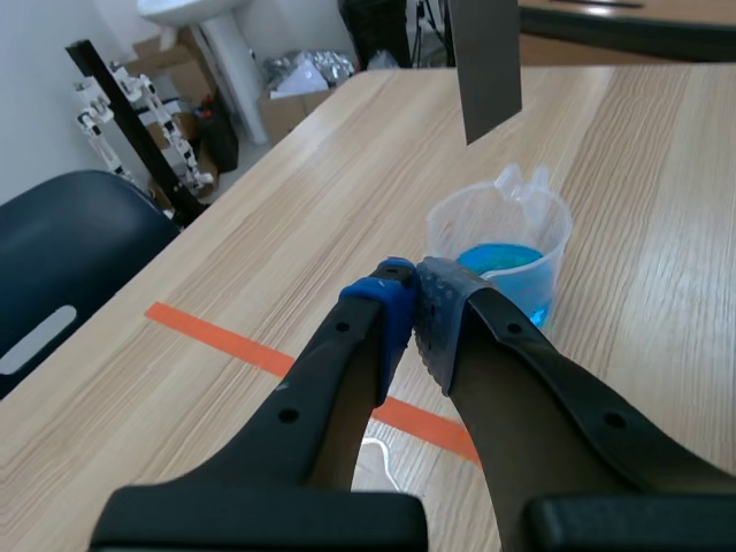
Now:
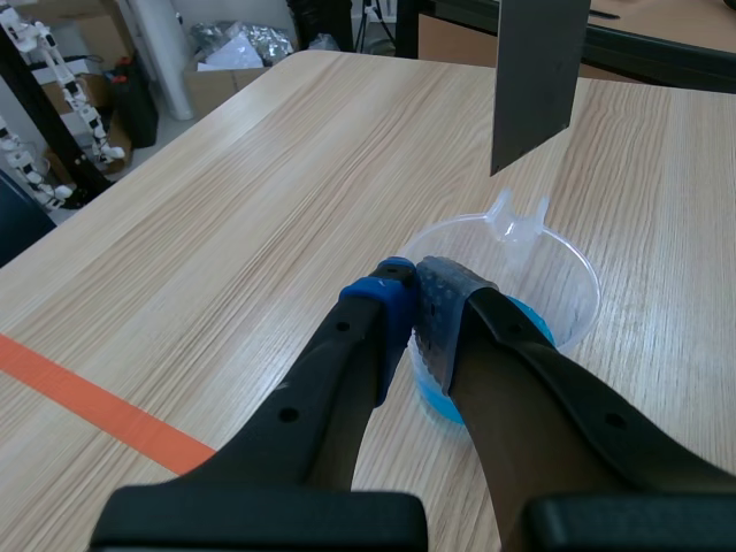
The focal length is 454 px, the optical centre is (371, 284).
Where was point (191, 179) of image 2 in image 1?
[279, 186]
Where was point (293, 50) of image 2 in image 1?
[354, 69]
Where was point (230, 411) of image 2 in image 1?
hidden
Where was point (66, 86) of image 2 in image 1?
[164, 125]
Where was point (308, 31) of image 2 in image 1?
[367, 51]
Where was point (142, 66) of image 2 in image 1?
[223, 100]
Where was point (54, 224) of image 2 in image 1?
[178, 231]
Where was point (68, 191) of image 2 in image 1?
[170, 214]
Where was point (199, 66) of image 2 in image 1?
[271, 94]
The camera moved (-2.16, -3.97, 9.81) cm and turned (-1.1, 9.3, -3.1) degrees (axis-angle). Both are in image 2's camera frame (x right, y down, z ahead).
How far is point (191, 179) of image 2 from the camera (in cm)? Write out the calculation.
Match in image 1: (279, 186)
Lens distortion: small
Corrected for the turn = (279, 186) rotated by (1.1, -9.3, 3.1) degrees = (204, 165)
Parallax in y = 165 − 179 = -14 px
Pixels from centre = 165 − 284 = -119 px
Depth = (focal length × move down − pixels from centre × move ahead) ÷ parallax = (454 × (-3.97) − (-119) × 9.81) ÷ (-14) = (-1802.38 − (-1167.39)) ÷ (-14) = -634.99 ÷ (-14) = 45.4 cm
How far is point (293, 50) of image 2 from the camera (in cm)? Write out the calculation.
Match in image 1: (354, 69)
Lens distortion: small
Corrected for the turn = (354, 69) rotated by (1.1, -9.3, 3.1) degrees = (291, 52)
Parallax in x = 291 − 293 = -2 px, too small to triangulate
Depth ≈ 214.2 cm
